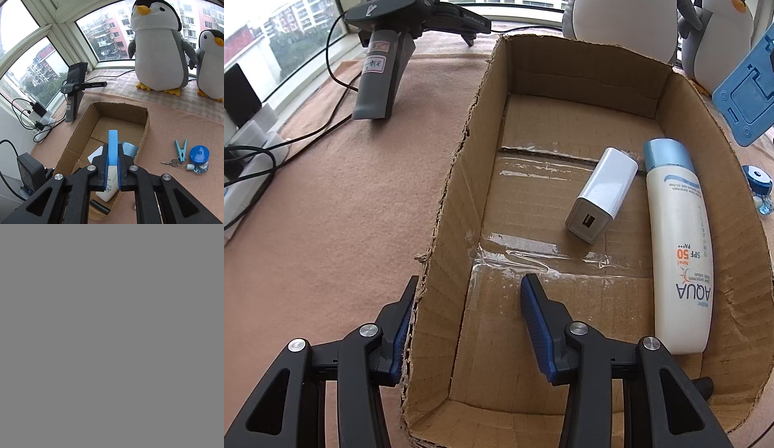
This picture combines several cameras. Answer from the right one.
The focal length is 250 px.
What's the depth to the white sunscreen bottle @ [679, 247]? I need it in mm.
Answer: Around 112 mm
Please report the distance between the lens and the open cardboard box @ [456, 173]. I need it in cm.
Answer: Around 9.6 cm
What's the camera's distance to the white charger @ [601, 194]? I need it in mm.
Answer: Around 120 mm
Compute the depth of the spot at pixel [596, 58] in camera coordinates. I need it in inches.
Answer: Around 6.7 in
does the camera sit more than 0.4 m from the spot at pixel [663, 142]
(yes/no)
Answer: No
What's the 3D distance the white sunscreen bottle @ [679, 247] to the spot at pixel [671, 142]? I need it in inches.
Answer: Around 3.3 in
